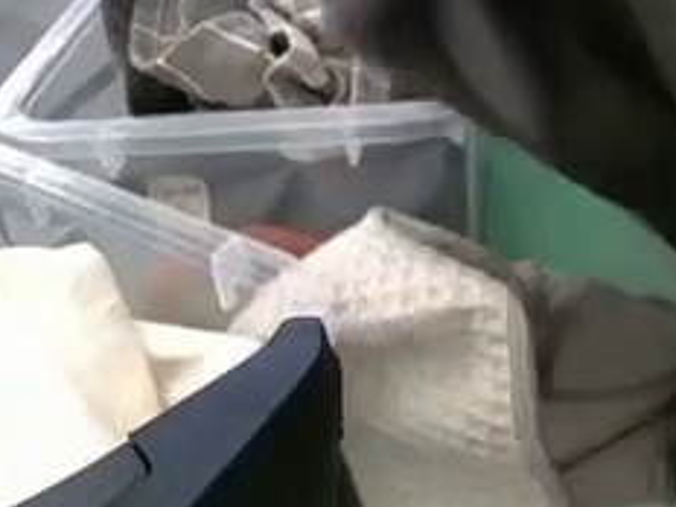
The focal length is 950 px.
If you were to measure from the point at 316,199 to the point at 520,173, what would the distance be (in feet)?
0.702

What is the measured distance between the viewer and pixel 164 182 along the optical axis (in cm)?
35.0

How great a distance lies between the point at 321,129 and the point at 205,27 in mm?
109

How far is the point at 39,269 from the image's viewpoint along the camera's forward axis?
0.291 metres

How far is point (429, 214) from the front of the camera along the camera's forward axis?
374 millimetres

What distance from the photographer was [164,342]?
0.962 ft

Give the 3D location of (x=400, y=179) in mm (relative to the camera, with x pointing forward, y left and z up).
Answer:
(358, -25, 28)

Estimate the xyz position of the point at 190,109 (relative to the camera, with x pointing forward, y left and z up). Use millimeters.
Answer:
(419, 62, 63)

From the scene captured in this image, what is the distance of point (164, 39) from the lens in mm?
436

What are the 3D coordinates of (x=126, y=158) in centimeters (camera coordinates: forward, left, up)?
(34.3, 7.3, 3.4)

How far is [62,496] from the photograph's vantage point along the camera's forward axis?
0.228ft

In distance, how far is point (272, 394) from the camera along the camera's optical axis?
0.282ft

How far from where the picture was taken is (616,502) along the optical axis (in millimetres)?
298

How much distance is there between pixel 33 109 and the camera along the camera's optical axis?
37.9 centimetres
